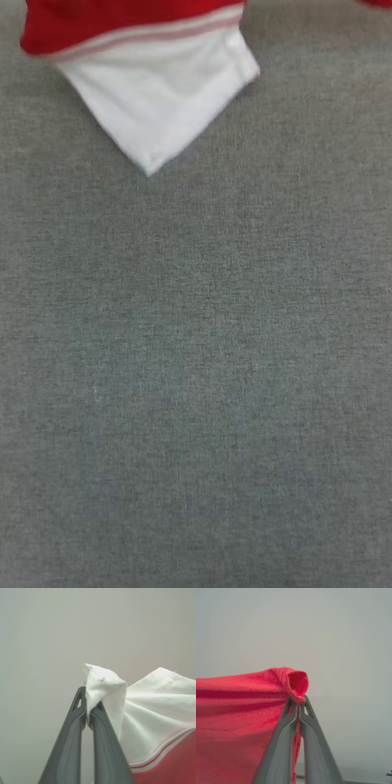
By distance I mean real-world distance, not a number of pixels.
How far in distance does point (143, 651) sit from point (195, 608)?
0.183 m

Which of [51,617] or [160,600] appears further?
[160,600]

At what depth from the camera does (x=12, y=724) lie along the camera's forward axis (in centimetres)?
37.9

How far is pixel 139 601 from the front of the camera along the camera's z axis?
0.345 metres

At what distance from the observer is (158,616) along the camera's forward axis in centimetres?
36.7

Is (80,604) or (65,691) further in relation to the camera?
(65,691)

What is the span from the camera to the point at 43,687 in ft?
1.188

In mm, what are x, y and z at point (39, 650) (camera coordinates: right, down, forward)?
(-154, -95, 332)

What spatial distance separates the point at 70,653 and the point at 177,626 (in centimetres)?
30.4

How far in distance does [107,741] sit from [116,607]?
35.7cm

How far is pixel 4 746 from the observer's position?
0.399 meters

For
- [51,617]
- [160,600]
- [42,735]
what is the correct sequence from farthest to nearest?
[42,735]
[160,600]
[51,617]

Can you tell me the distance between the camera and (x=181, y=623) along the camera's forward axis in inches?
15.13

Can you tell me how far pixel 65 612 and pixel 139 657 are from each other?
0.235m

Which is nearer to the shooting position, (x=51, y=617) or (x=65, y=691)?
(x=51, y=617)

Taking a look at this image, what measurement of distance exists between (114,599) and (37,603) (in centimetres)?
19.1

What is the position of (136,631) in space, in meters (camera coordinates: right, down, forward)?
(0.103, -0.147, 0.368)

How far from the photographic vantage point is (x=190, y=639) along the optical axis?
0.405m

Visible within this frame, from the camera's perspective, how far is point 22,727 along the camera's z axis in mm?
387

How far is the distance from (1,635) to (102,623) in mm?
262

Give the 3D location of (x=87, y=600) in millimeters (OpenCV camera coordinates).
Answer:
(-25, -213, 320)

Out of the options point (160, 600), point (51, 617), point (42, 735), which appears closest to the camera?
point (51, 617)

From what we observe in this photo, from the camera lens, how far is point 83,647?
35.2cm
